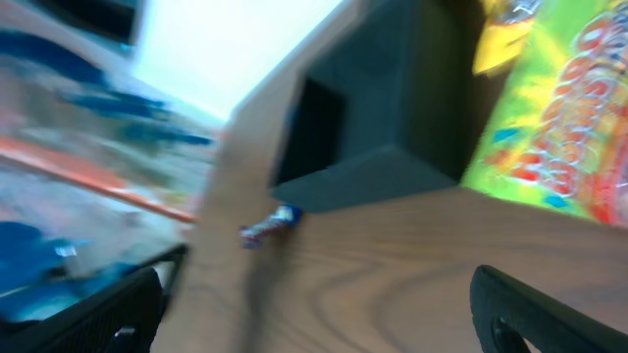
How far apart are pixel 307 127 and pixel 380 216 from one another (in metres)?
0.160

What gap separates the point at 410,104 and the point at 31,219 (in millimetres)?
1209

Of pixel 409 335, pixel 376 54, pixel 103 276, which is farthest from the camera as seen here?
pixel 103 276

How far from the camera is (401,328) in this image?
0.247m

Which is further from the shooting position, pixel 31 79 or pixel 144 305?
pixel 31 79

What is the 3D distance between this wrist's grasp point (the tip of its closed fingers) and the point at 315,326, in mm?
264

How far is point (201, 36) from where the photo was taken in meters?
0.857

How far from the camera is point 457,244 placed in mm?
236

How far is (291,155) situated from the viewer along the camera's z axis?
390 millimetres

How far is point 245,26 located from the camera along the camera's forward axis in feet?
2.622

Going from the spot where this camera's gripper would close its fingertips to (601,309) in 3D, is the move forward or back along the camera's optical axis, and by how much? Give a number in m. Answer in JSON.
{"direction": "forward", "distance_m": 0.066}

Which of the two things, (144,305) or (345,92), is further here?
(345,92)

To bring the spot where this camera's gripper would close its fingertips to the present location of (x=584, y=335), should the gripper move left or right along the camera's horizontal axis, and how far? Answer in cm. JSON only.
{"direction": "right", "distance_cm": 5.0}

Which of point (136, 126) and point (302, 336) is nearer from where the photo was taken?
point (302, 336)

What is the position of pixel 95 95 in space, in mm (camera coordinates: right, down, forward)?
(-699, -258, 1024)

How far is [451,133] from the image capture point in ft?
0.838

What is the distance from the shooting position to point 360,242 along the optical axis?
322 millimetres

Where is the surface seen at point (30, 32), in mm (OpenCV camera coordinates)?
(-816, -414, 919)

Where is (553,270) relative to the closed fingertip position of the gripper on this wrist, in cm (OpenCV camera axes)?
(14.0, 2.0, 8.7)

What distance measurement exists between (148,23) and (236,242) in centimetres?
67.3

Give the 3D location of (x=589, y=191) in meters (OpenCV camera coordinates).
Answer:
(0.147, 0.009, 0.166)

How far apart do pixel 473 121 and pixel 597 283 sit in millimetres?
145

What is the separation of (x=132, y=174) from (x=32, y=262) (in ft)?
1.243

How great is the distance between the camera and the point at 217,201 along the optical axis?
0.800 meters

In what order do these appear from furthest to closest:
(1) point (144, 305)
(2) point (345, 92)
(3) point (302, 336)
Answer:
(2) point (345, 92) > (3) point (302, 336) > (1) point (144, 305)

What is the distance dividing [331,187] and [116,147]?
1032mm

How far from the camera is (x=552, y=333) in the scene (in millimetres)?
64
